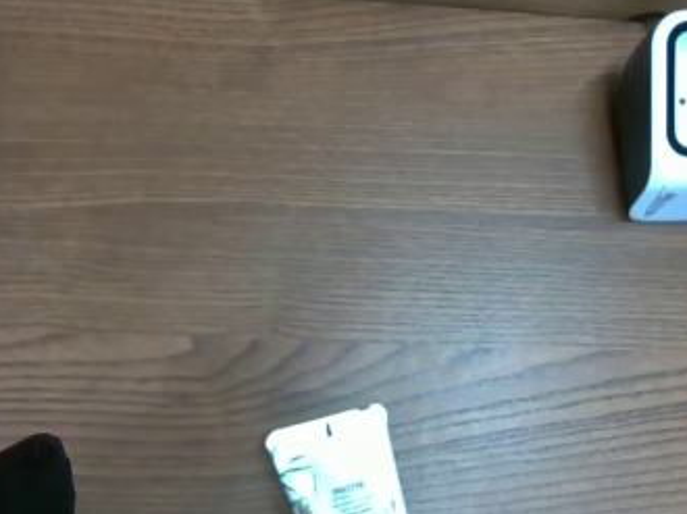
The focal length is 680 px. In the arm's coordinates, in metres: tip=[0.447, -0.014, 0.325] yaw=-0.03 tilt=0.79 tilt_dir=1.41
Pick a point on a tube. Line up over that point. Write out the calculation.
Tube: pixel (332, 452)
Where the gripper would land: (345, 466)
Gap right in the image ≈ -0.008 m
Gap up in the image ≈ 0.008 m
Image right, in the arm's axes = (cos(yaw), sin(yaw)) = (cos(-0.03), sin(-0.03)) = (1.000, -0.030)
Image up, in the arm's axes = (-sin(yaw), cos(yaw)) = (0.030, 1.000)
Move = gap right · image right + gap up · image up = -0.008 · (1.000, -0.030) + 0.008 · (0.030, 1.000) = (-0.008, 0.008) m
Target = tip + move = (0.447, -0.014) + (-0.008, 0.008) = (0.439, -0.006) m
Length of the move = √((-0.008)² + 0.008²) = 0.011 m
Already lined up (within 0.02 m)? 0.011 < 0.02, so yes
